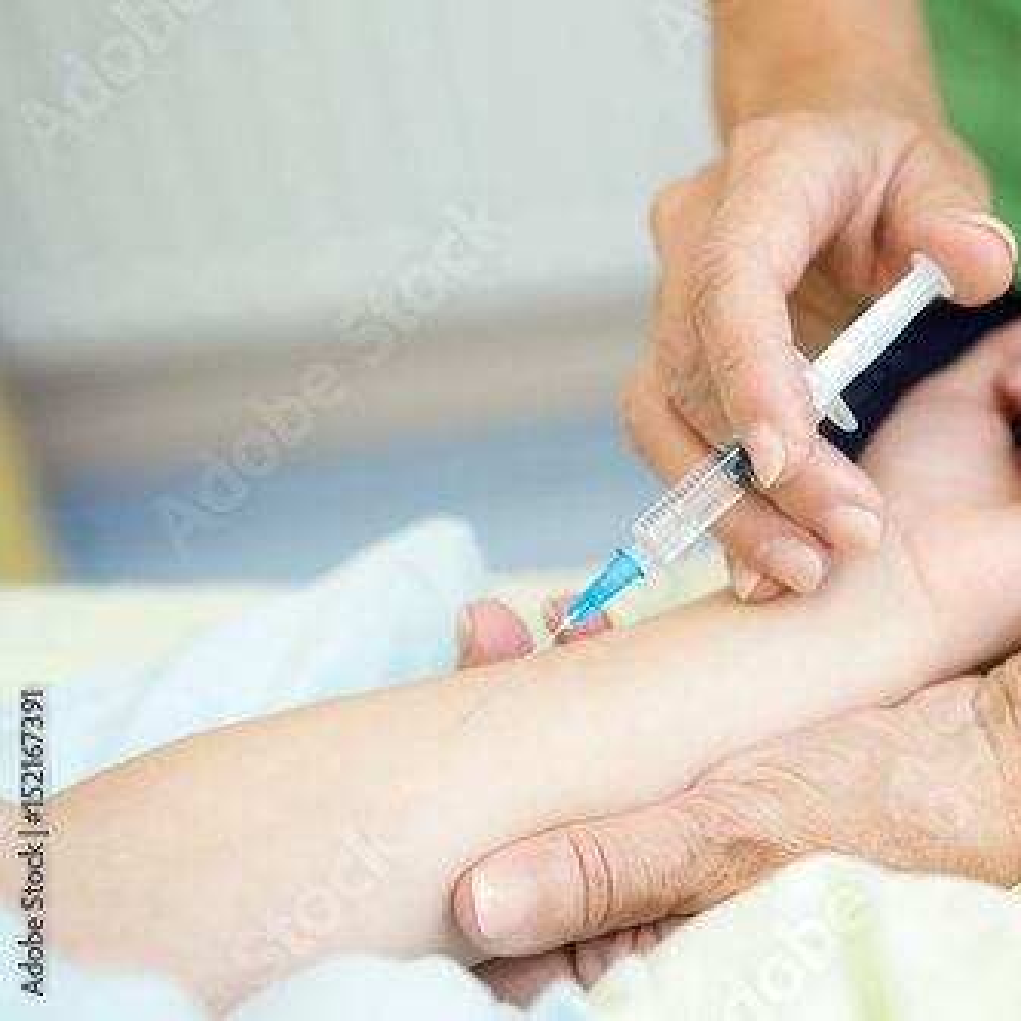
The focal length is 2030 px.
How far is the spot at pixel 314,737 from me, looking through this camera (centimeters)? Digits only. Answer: 36.9
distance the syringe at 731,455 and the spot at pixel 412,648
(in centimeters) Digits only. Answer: 10.2
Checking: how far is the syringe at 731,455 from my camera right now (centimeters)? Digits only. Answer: 38.3
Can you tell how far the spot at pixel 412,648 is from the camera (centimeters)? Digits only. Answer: 44.3
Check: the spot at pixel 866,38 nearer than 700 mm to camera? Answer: Yes.
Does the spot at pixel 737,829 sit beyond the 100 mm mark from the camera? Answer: Yes.
